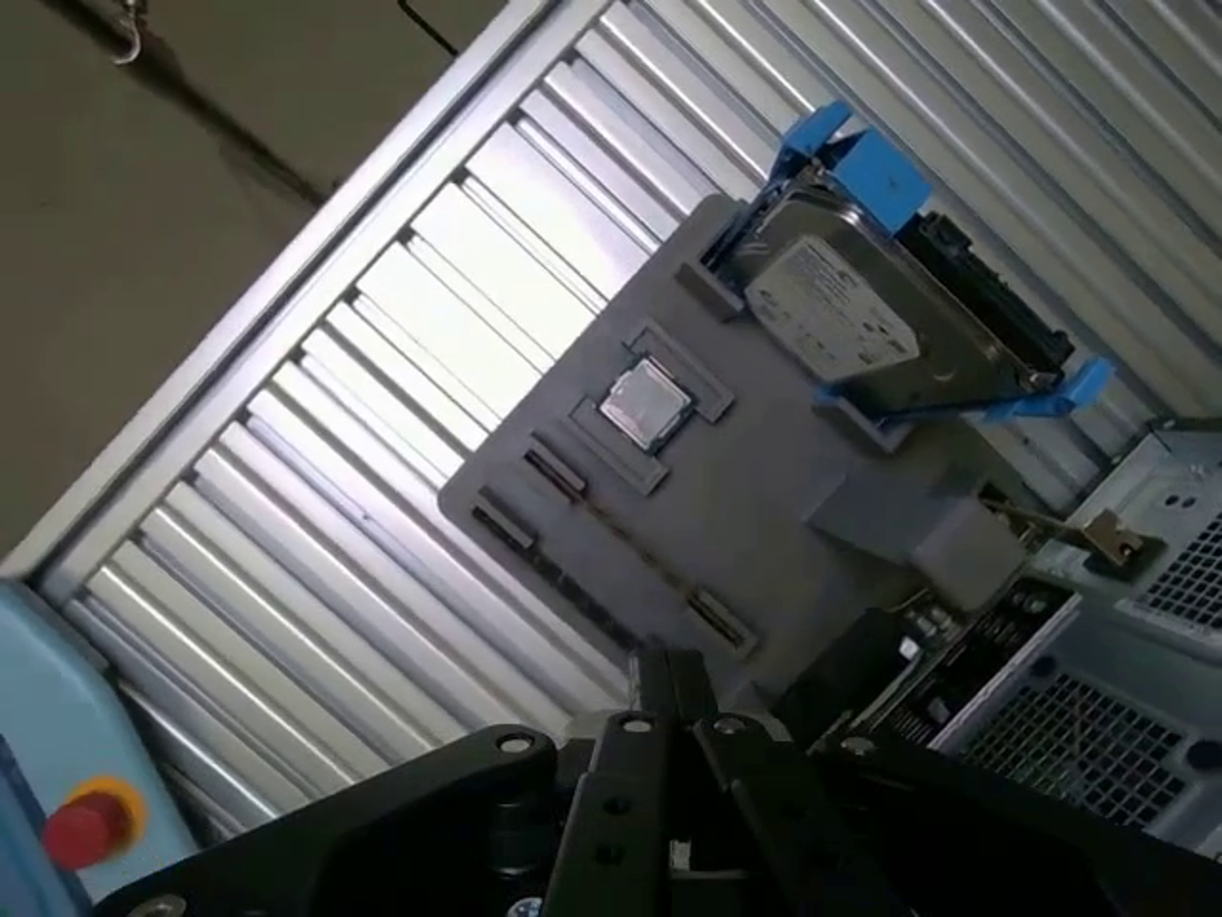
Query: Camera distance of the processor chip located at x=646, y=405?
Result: 0.354 m
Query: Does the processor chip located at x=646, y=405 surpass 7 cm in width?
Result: no
